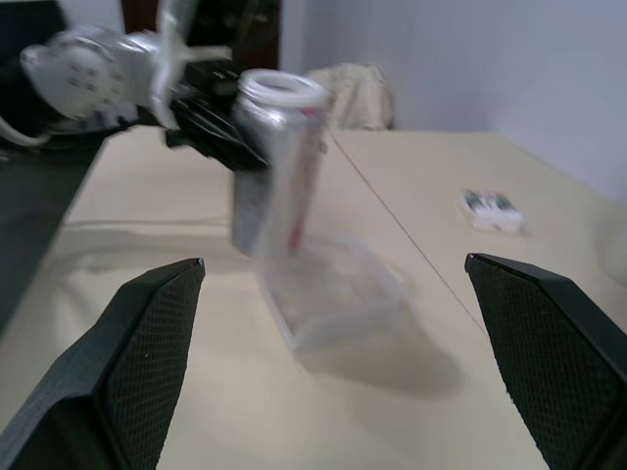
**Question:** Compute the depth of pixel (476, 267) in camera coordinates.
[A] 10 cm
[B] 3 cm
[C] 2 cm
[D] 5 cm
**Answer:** A

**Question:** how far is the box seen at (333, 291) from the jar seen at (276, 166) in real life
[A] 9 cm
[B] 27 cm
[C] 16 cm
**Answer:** C

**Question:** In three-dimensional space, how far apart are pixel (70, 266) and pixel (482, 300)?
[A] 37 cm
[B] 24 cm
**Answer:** A

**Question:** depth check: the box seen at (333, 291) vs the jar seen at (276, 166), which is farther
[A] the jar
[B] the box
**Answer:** B

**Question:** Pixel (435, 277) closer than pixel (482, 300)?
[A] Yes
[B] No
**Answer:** B

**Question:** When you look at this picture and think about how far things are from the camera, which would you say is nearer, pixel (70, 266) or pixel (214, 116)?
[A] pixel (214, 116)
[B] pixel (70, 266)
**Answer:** A

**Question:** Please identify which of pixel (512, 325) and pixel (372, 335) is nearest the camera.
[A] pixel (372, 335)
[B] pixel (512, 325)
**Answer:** B

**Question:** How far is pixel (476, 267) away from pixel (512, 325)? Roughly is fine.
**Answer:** 2 cm.

